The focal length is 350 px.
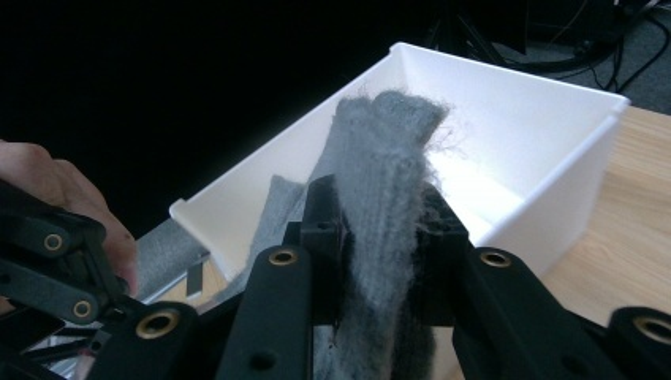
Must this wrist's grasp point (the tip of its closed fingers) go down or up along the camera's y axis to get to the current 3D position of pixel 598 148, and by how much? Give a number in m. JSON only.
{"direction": "up", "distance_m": 0.033}

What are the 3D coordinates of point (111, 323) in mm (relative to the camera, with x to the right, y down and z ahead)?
(-71, 43, 109)

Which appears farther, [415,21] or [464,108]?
[415,21]

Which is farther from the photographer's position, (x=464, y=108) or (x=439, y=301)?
(x=464, y=108)

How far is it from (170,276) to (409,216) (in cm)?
142.2

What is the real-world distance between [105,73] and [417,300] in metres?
1.020

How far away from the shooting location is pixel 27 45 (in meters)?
0.756

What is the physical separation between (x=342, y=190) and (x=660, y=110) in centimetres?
149.0

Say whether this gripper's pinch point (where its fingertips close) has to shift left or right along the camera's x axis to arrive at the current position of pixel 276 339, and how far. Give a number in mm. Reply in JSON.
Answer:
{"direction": "left", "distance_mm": 18}

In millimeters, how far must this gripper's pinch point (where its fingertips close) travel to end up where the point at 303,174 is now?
251

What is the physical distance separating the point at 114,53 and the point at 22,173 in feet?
2.991

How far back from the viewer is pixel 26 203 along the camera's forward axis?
10.5 centimetres

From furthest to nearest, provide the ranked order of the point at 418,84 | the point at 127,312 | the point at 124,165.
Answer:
the point at 124,165
the point at 418,84
the point at 127,312

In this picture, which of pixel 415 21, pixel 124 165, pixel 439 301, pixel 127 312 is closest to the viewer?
pixel 439 301

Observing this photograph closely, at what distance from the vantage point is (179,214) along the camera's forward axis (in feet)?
0.985

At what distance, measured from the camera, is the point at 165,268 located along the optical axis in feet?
4.383

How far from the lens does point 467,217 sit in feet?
1.176

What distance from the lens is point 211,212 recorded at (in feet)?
1.039

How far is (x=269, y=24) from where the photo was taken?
1009 millimetres

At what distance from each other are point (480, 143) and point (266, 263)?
0.331 m

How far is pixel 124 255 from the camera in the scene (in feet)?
0.462

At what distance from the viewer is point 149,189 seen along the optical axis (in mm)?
1032

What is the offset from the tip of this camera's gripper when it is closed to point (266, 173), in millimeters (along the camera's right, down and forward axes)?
(-75, -22, 222)

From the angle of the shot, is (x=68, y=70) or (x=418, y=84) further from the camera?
(x=68, y=70)

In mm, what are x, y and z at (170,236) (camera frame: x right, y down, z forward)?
(-692, 198, 1439)

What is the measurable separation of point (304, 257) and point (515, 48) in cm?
163.1

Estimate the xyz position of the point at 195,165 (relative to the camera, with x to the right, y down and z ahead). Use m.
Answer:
(-0.433, -0.075, 1.065)
